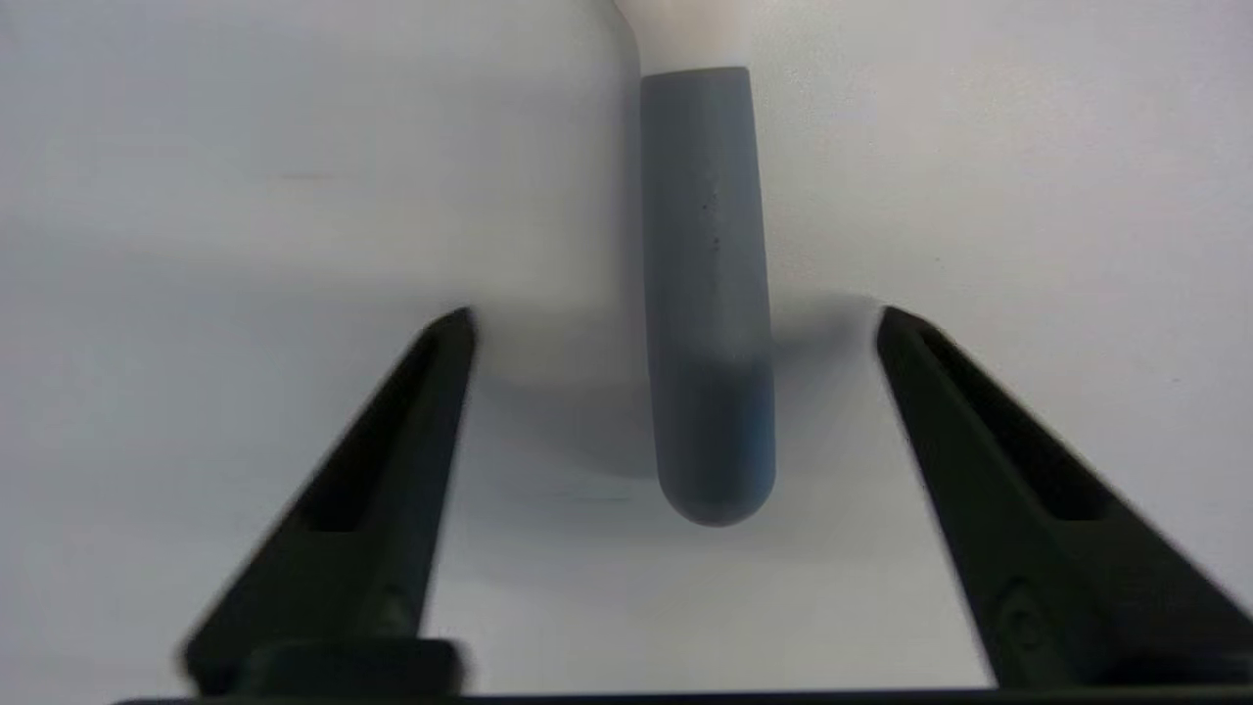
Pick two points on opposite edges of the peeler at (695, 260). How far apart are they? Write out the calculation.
Actual span ≈ 2.1 cm
Edge pixels: (643, 264), (764, 256)
Span in pixels = √((764 - 643)² + (264 - 256)²) = 121 px
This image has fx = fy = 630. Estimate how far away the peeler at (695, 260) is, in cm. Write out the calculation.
Depth = focal length × actual span / span in pixels = 630 × 2.1 / 121 = 10.9 cm
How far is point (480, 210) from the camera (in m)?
0.117
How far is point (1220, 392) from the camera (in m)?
0.147
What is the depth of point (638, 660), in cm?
16.6
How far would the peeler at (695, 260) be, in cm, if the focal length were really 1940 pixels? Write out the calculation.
Depth = focal length × actual span / span in pixels = 1940 × 2.1 / 121 = 33.7 cm
